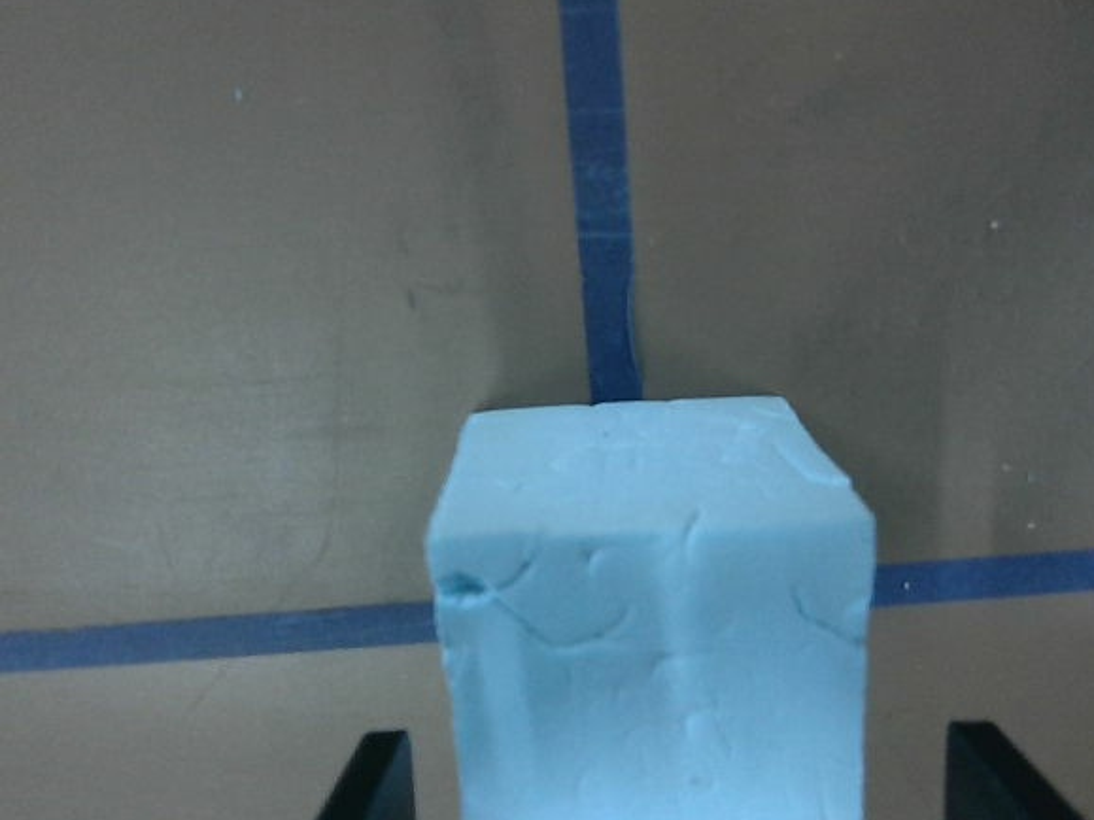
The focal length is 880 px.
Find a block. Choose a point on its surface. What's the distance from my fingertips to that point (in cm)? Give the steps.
Where the fingertips would meet: pixel (673, 745), depth: about 16.0 cm
Block: pixel (652, 569), depth: about 11.6 cm
Ahead = object depth - fingertip depth = 11.6 - 16.0 = -4.4 cm
Right of the fingertips: about -0.6 cm
Down from the fingertips: about -3.9 cm
Straight-line distance = sqrt(ahead^2 + right^2 + down^2) = sqrt((-4.4)^2 + (-0.6)^2 + (-3.9)^2) = 5.9 cm
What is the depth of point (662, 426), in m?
0.154
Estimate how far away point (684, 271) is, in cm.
16.2
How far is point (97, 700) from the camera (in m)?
0.189
